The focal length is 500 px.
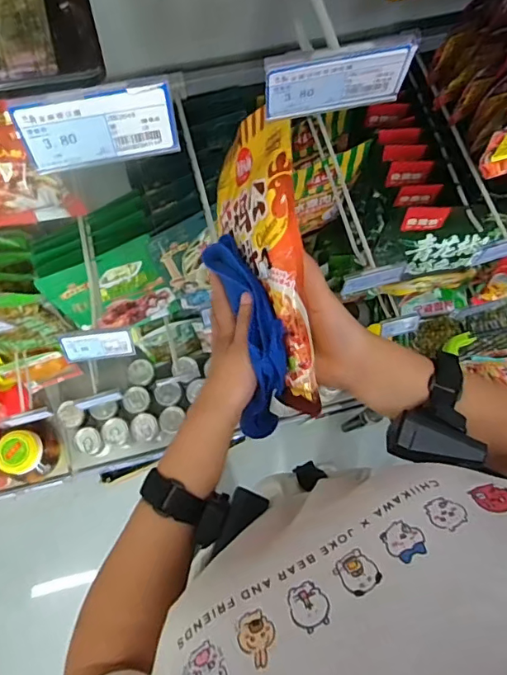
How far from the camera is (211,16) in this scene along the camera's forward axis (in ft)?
2.175

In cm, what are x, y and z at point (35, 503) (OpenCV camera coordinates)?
(-59.8, 45.5, 136.7)

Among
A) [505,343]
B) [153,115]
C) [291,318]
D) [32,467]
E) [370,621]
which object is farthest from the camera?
[505,343]

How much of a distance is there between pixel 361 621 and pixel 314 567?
0.039 metres

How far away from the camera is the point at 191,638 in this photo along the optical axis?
26.0 cm

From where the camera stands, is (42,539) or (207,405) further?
(42,539)

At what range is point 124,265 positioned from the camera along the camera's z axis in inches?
27.27

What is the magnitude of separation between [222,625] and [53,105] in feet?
0.909

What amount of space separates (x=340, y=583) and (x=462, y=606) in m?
0.058

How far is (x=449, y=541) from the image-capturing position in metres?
0.250

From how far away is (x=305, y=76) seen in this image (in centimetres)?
27.0

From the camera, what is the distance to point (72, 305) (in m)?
0.713

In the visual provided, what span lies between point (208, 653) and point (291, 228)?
0.930ft

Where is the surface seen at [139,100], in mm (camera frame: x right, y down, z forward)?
(-59, -122, 257)

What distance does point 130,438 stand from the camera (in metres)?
1.181

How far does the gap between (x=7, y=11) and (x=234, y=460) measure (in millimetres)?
1372

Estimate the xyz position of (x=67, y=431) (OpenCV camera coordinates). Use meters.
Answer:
(-0.460, 0.231, 1.233)

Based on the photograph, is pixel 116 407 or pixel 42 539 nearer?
pixel 116 407

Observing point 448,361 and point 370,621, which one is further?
point 448,361

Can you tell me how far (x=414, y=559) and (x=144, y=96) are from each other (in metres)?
0.271

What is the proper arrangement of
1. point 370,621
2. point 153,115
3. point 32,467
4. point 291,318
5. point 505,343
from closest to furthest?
point 370,621, point 153,115, point 291,318, point 32,467, point 505,343

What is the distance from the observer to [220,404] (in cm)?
42.2

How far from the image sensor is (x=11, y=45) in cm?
25.0
